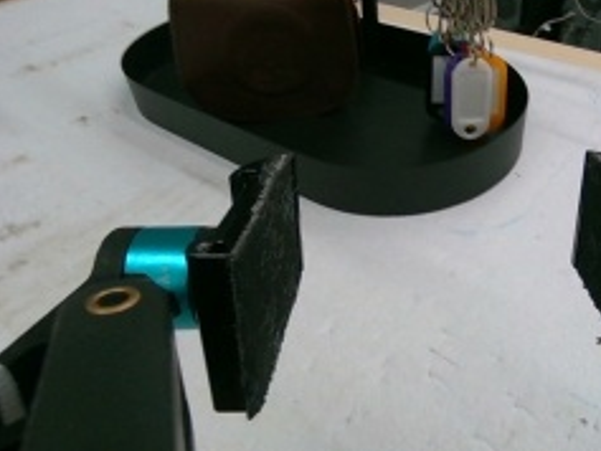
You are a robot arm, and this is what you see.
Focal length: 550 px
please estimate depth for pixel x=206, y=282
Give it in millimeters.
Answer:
82
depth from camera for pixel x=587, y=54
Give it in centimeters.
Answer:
41.9
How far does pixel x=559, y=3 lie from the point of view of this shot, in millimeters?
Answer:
1539
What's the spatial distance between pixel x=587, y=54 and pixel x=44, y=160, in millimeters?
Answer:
405
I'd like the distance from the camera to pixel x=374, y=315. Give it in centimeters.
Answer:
23.4
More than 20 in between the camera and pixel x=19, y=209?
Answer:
No
